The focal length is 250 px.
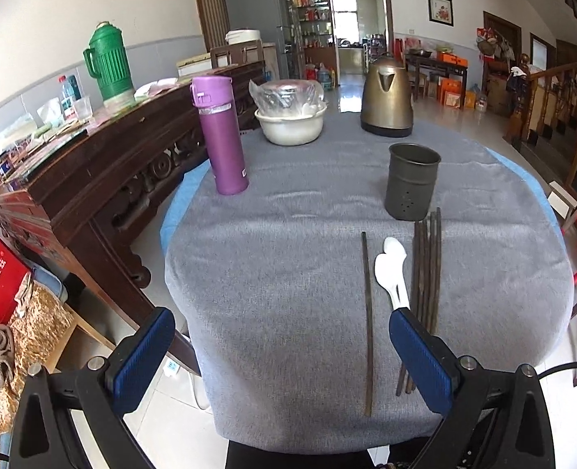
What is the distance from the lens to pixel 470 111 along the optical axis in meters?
2.897

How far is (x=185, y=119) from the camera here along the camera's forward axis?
20.29 inches

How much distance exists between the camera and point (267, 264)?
0.332m

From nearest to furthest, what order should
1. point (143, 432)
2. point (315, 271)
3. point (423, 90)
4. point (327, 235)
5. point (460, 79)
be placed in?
point (315, 271), point (327, 235), point (143, 432), point (460, 79), point (423, 90)

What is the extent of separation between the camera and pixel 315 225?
0.375m

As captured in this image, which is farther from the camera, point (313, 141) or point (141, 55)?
point (141, 55)

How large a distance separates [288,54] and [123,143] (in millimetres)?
2980

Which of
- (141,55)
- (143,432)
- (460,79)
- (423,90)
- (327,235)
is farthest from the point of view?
(423,90)

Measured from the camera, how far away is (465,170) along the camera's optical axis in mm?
465

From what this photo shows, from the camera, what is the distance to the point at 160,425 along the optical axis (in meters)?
0.610

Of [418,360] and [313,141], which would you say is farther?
[313,141]

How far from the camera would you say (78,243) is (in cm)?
29.4

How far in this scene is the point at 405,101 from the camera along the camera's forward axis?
0.546 meters

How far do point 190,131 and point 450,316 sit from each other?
636mm

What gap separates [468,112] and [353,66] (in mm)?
2315

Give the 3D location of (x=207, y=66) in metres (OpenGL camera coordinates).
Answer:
(-0.566, 1.200, -1.441)

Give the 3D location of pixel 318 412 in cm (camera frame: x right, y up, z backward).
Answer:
(3.0, -16.8, -19.4)

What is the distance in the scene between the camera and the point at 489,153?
52.7 cm

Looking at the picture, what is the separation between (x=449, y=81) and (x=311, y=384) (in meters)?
4.489

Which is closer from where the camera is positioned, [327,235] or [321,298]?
[321,298]

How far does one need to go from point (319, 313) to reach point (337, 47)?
195.94 inches

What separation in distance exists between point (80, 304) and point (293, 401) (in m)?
1.440

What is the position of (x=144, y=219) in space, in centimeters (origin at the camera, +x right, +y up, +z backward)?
(-28.9, 3.1, -44.9)
